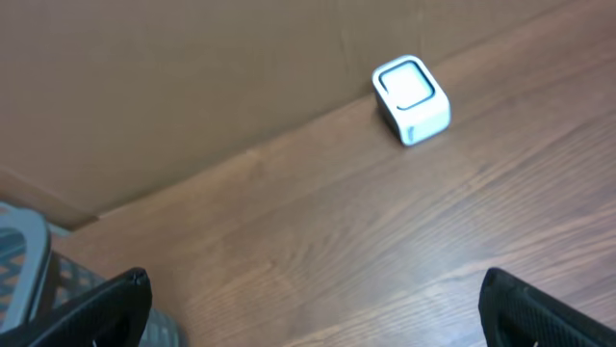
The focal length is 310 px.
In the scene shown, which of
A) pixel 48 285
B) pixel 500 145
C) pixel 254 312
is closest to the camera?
pixel 48 285

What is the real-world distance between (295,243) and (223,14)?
37.0 centimetres

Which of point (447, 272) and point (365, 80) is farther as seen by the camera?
point (365, 80)

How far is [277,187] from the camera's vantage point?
58.1cm

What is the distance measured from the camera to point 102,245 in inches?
24.78

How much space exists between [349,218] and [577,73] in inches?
18.29

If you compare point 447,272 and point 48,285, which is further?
point 447,272

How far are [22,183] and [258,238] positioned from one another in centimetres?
48.0

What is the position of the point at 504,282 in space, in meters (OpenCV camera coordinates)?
(0.050, 0.028, 0.079)

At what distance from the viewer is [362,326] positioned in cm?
41.0

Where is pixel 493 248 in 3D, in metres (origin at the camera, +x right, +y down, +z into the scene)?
(0.247, 0.099, 0.416)

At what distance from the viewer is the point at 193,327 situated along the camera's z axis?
1.560ft

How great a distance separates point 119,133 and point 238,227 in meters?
0.281

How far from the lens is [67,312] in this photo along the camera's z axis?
67 millimetres

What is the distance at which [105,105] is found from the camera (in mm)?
526

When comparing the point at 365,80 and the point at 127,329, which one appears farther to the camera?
the point at 365,80

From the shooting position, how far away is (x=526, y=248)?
40.4 cm

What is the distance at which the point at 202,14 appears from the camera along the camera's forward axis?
462 millimetres

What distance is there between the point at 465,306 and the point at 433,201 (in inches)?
5.97

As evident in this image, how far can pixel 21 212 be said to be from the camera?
0.953 ft

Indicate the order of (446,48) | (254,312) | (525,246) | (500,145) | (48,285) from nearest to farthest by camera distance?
1. (48,285)
2. (525,246)
3. (254,312)
4. (500,145)
5. (446,48)

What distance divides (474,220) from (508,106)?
9.04 inches

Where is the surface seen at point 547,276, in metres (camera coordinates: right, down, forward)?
(0.293, 0.125, 0.380)
